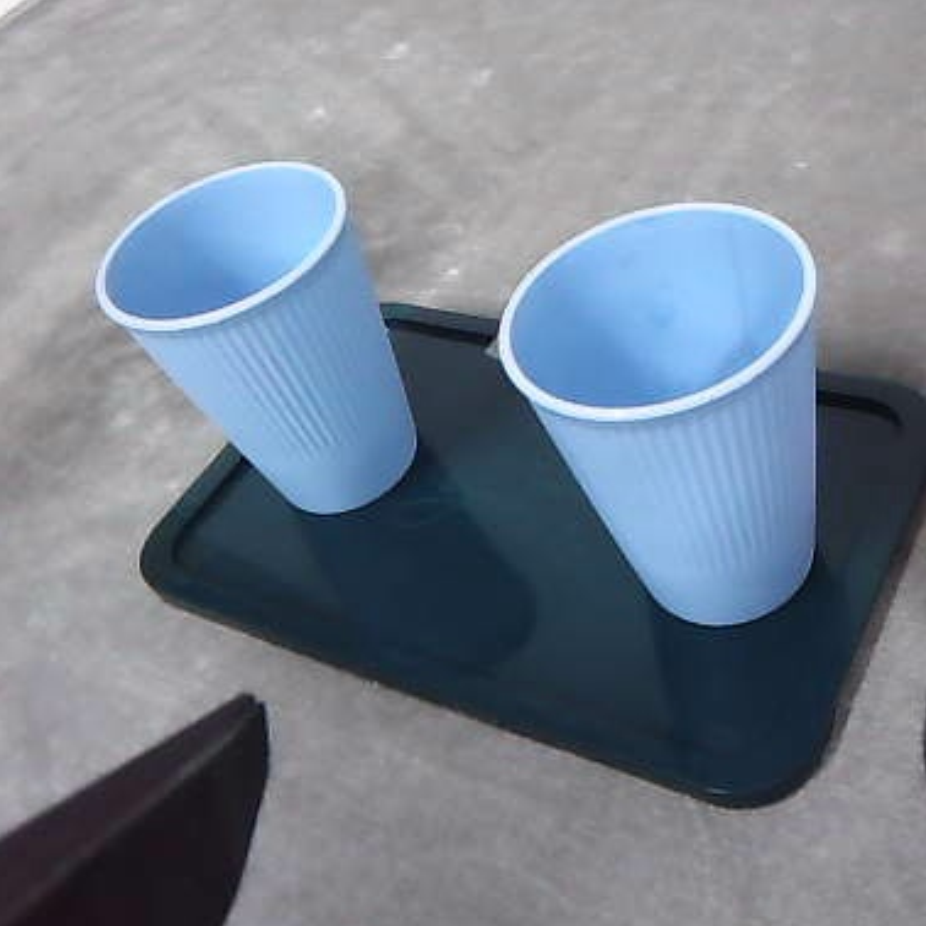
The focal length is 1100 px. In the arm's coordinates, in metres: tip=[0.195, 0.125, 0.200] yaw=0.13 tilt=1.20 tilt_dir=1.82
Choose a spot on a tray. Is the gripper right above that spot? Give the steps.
Tray: at (530, 616)
Spot straight below the gripper: below the image
Gap right in the image ≈ -0.070 m
Gap up in the image ≈ 0.152 m
Image right, in the arm's axes = (cos(yaw), sin(yaw)) = (cos(0.13), sin(0.13)) = (0.992, 0.130)
Image up, in the arm's axes = (-sin(yaw), cos(yaw)) = (-0.130, 0.992)
Move = gap right × image right + gap up × image up = -0.070 × (0.992, 0.130) + 0.152 × (-0.130, 0.992) = (-0.089, 0.142) m
New position = tip + move = (0.195, 0.125) + (-0.089, 0.142) = (0.106, 0.267) m
Distance to move = √((-0.089)² + 0.142²) = 0.168 m
Lined up (within 0.02 m)? 0.168 ≥ 0.02, so no
